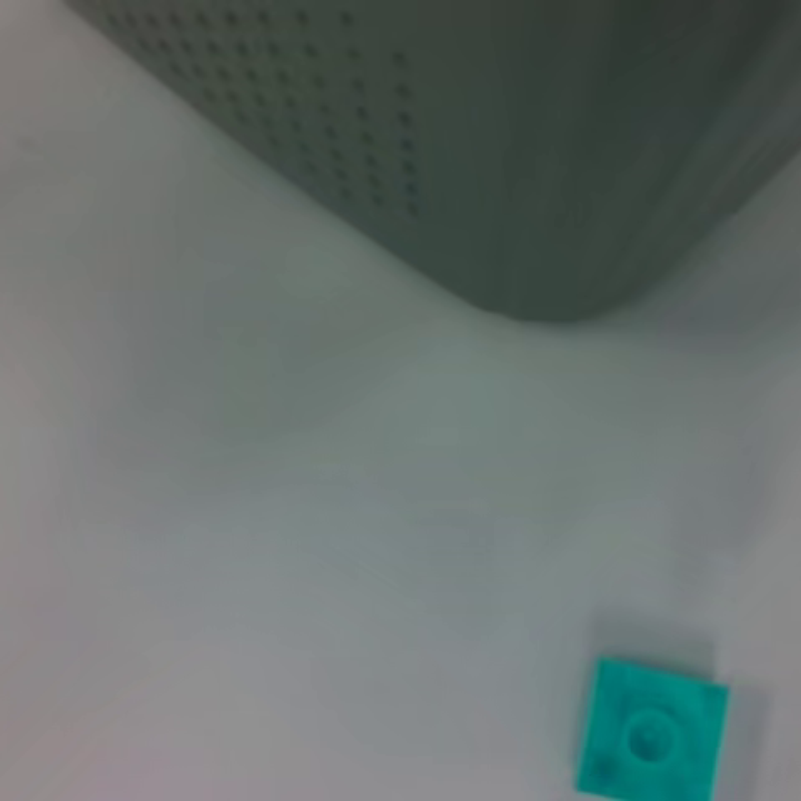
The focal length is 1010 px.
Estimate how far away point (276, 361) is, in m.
0.282
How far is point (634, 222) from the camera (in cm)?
18.4
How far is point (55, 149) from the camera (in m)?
0.296
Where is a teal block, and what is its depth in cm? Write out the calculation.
Position in the image: (651, 728)
Opposite edges: (581, 722), (721, 747)
Size in pixels = √((721 − 581)² + (747 − 722)²) = 142 px
Physical size ≈ 3.5 cm
Distance from the camera = focal length × physical size / size in pixels = 1010 × 3.5 / 142 = 24.9 cm
